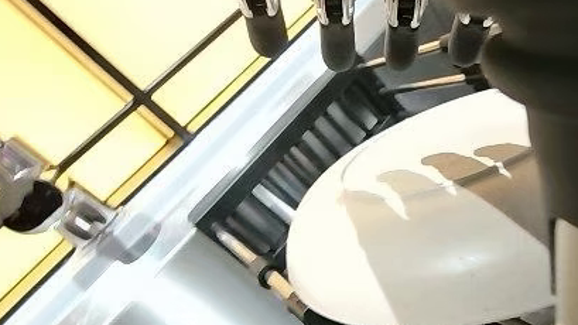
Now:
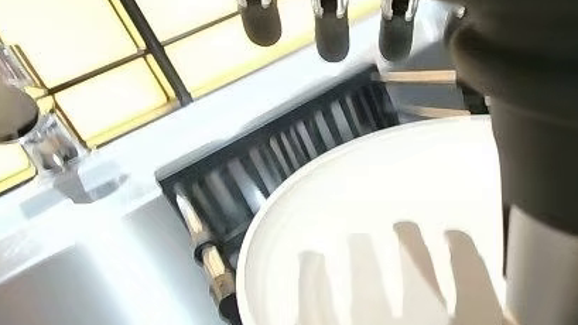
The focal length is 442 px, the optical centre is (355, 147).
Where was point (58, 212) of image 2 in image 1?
[110, 276]
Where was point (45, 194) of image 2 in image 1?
[93, 262]
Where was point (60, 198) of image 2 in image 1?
[108, 262]
